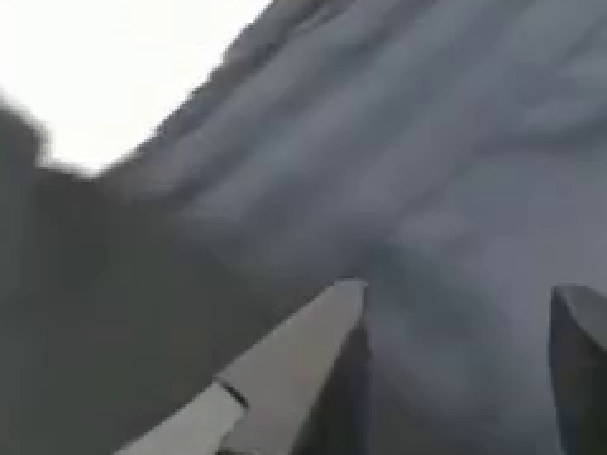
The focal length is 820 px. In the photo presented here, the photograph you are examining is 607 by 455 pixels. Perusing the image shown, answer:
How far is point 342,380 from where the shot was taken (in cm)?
8.3

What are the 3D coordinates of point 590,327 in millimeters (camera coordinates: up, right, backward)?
(-11, 31, -87)

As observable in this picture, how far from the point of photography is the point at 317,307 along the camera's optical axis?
9.6cm

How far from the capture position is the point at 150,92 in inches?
12.53

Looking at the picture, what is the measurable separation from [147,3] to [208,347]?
16.9 centimetres

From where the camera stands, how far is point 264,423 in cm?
6.8

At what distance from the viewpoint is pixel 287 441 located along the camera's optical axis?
2.58 inches

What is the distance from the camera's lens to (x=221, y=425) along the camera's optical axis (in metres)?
0.068

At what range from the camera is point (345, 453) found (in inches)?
3.53

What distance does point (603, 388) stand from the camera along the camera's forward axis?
8.4 cm

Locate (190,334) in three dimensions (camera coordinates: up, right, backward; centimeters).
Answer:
(-2.9, -3.0, -23.0)

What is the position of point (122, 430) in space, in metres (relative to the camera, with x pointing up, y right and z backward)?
(-0.055, -0.048, -0.231)

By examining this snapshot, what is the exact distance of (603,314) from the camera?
91mm
